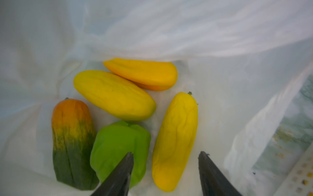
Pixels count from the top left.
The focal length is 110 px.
Q1. how much left or right till im lined up with the long yellow fruit seen at [176, 141]
A1. It comes to 15 mm to the right.

Q2. I need the approach-axis distance from the fingertips to the long yellow fruit seen at [176, 141].
A2. Approx. 34 mm.

